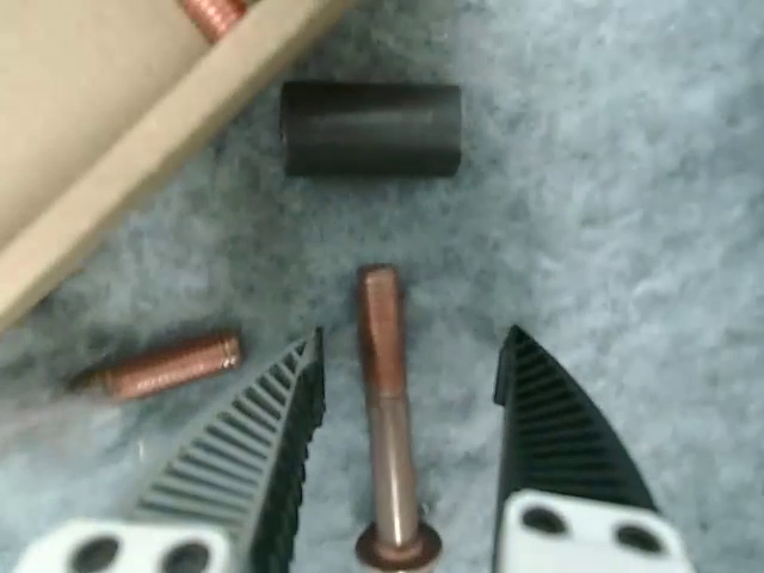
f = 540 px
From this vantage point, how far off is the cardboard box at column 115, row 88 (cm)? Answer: In this image, the depth of the cardboard box at column 115, row 88 is roughly 11.3 cm.
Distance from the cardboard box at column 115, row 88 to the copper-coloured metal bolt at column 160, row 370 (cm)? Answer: Measured point to point, the copper-coloured metal bolt at column 160, row 370 and the cardboard box at column 115, row 88 are 6.1 cm apart.
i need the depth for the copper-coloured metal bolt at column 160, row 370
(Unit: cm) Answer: The scene depth at the copper-coloured metal bolt at column 160, row 370 is 12.0 cm.
